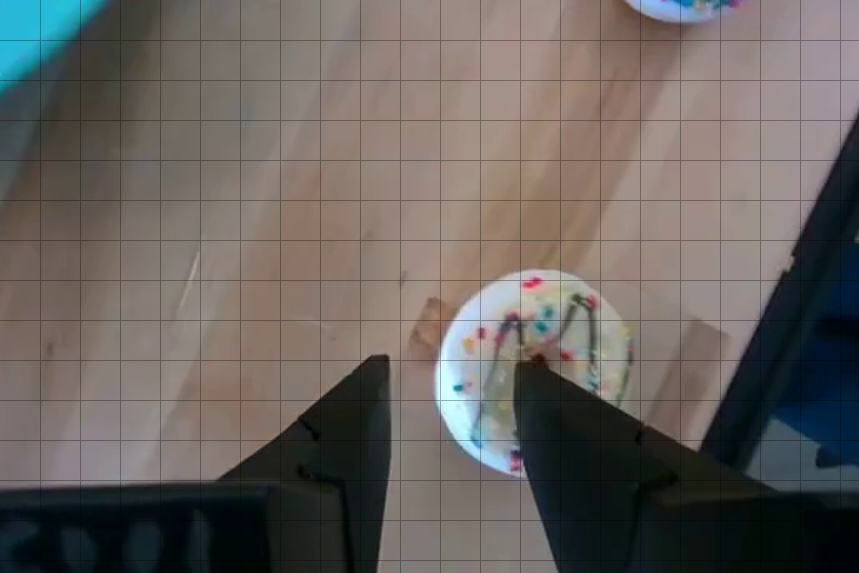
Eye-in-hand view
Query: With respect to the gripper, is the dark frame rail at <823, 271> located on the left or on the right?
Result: right
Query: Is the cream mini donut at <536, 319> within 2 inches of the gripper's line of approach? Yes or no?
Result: yes
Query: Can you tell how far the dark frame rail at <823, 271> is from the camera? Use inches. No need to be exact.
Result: approximately 6 inches
